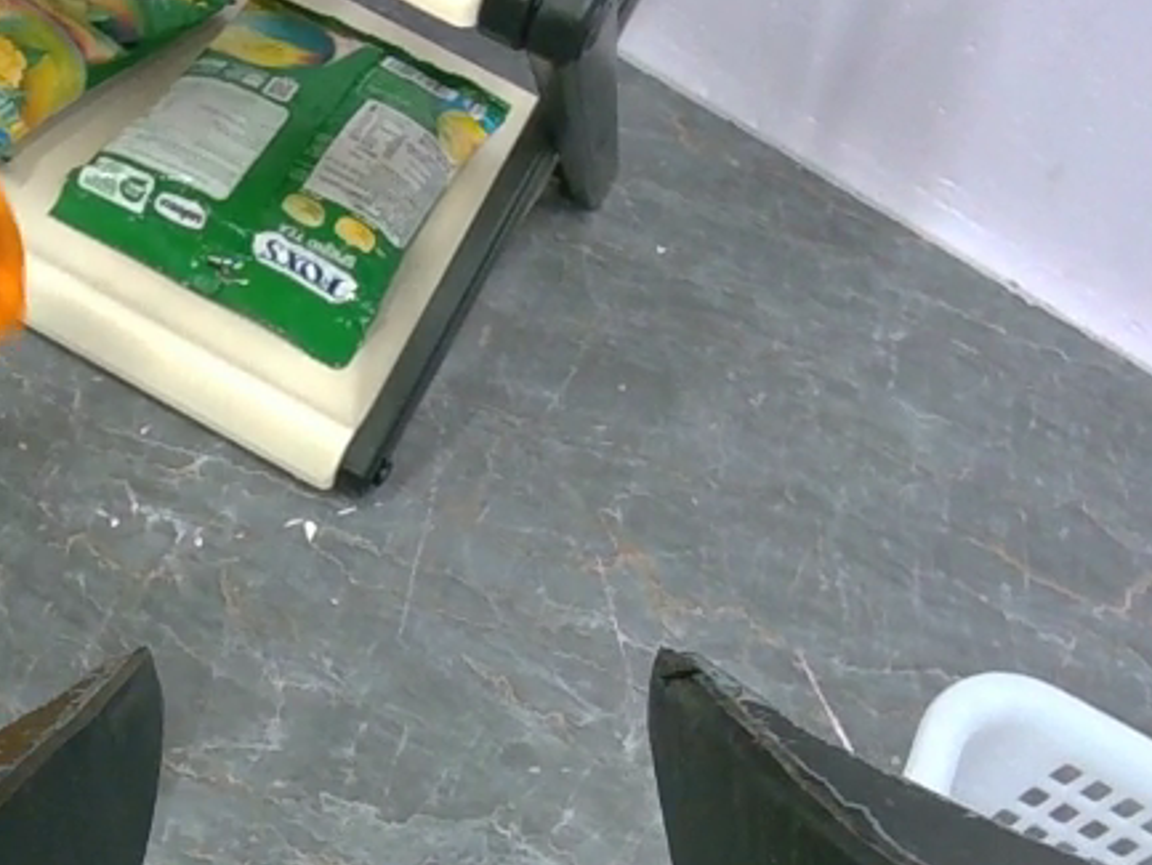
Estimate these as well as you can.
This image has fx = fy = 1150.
the green bag seen at [267, 190] physical width ... 11.8 centimetres
